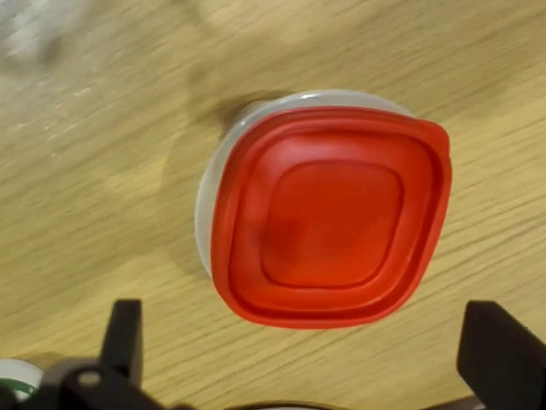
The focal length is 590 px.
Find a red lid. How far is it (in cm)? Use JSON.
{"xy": [335, 182], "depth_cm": 29.3}
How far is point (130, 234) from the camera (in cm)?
36.7
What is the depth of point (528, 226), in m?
0.41
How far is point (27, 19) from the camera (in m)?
0.30
